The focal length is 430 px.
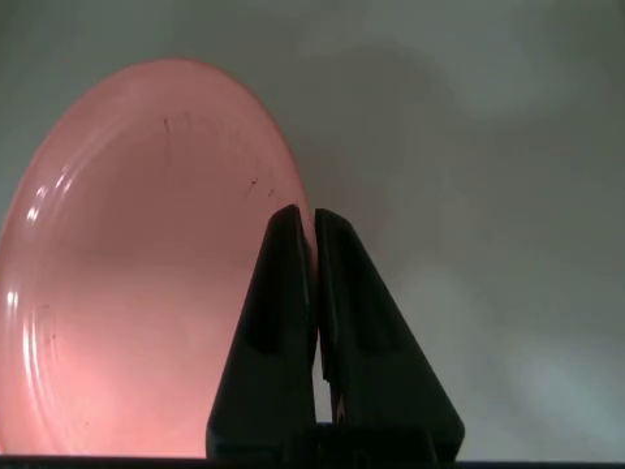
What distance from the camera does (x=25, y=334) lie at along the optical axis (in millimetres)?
185

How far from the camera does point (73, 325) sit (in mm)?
184

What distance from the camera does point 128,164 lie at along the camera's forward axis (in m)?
0.178

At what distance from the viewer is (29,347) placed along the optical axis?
0.184 metres

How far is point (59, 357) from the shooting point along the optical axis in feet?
0.596

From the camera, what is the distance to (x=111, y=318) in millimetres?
181

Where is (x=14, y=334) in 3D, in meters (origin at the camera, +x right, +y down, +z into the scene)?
(-0.137, 0.046, 0.185)

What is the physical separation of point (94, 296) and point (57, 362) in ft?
0.110

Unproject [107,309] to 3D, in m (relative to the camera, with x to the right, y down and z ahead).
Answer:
(-0.091, 0.033, 0.182)

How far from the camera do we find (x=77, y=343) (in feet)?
0.596

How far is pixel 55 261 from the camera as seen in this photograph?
7.46 inches

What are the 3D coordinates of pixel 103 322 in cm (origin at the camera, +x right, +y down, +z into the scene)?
(-9.2, 3.9, 18.1)

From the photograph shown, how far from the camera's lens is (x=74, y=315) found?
184 millimetres
